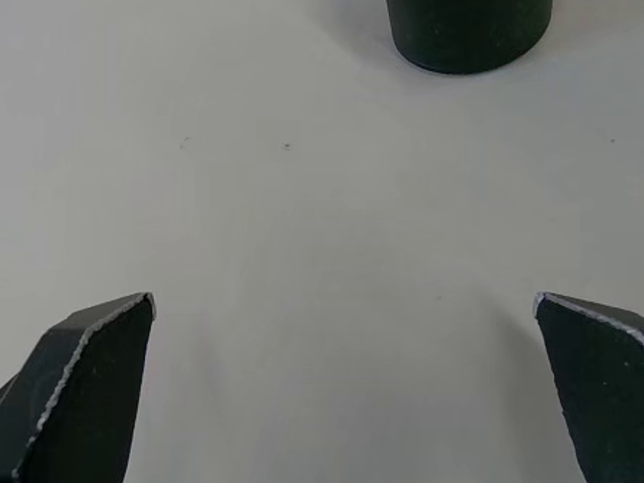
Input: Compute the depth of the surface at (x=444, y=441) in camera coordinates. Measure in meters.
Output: roughly 0.118 meters
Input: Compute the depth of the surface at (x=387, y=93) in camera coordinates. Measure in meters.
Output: roughly 0.180 meters
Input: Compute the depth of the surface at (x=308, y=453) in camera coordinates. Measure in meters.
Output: roughly 0.124 meters
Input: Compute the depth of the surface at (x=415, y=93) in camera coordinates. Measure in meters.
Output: roughly 0.178 meters
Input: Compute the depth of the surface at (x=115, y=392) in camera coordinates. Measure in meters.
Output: roughly 0.079 meters
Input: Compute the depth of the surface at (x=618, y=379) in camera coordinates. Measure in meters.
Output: roughly 0.077 meters
